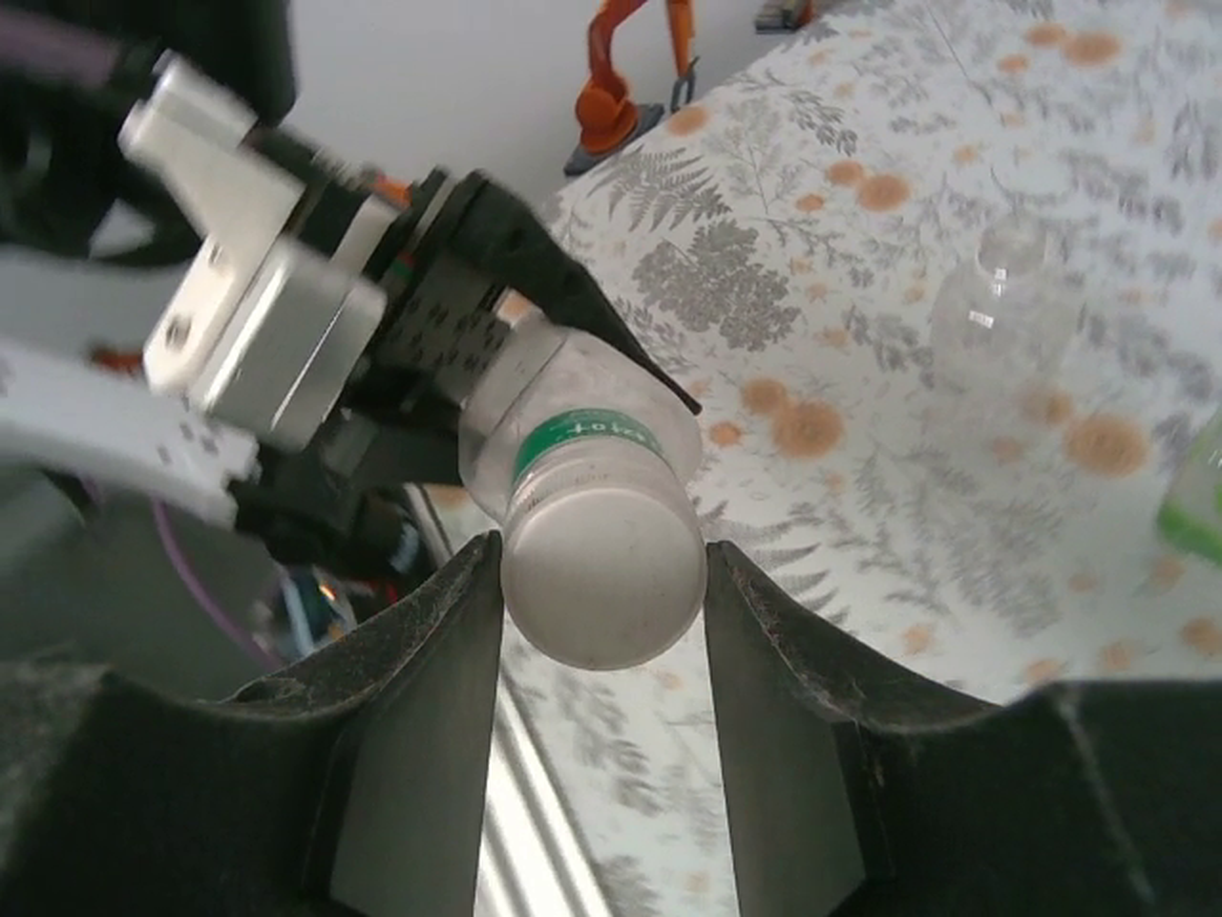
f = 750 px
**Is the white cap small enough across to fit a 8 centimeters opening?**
Yes

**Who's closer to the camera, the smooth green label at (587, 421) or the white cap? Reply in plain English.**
That's the white cap.

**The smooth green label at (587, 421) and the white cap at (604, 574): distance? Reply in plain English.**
approx 4.8 centimeters

